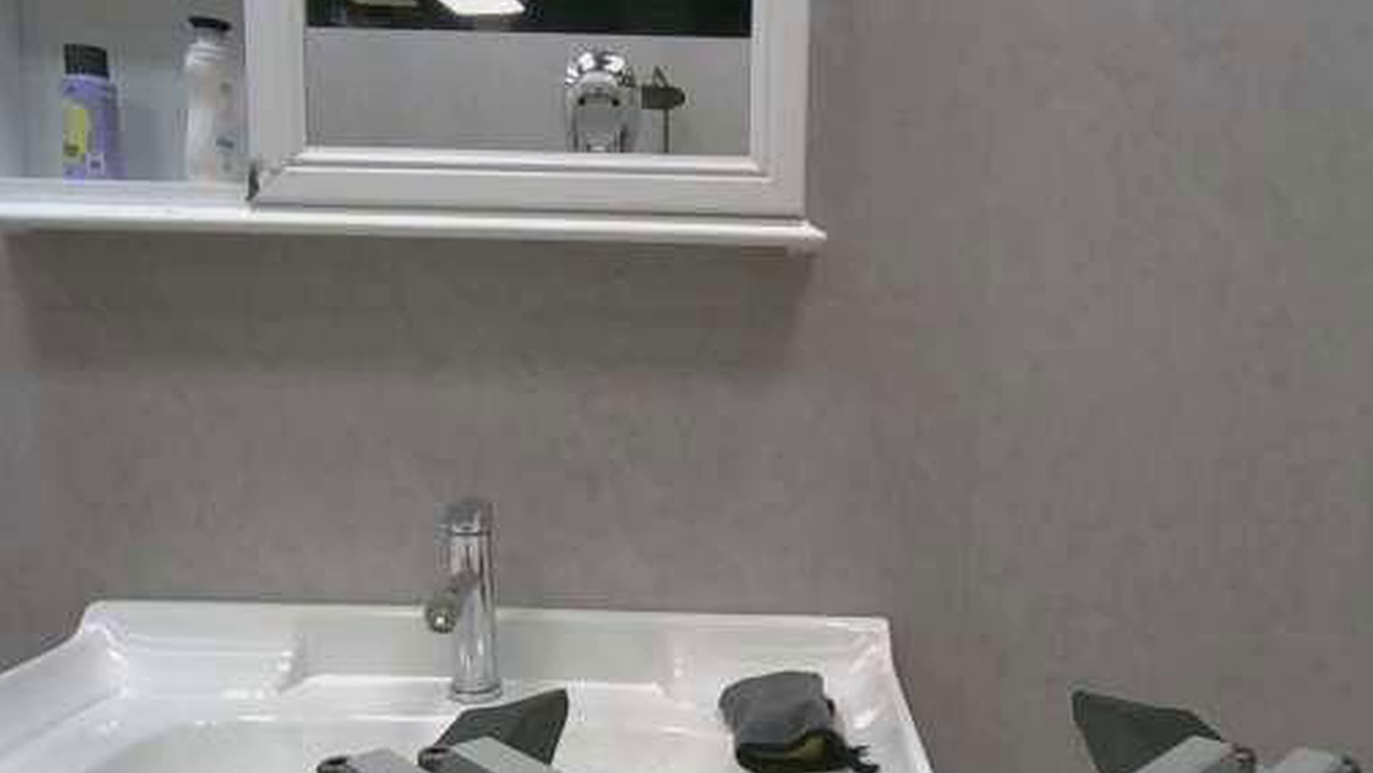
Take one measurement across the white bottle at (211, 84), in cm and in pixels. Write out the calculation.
True size ≈ 14.1 cm
Edges: (210, 17), (214, 178)
Size in the image = √((214 - 210)² + (178 - 17)²) = 161 px
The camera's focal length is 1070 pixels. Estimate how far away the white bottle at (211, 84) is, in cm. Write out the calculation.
Depth = focal length × true size / size in the image = 1070 × 14.1 / 161 = 93.7 cm
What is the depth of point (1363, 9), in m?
1.004
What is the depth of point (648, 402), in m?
1.052
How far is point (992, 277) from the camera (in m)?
1.039
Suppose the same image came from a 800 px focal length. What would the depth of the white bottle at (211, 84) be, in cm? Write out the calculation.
Depth = focal length × true size / size in the image = 800 × 14.1 / 161 = 70.1 cm
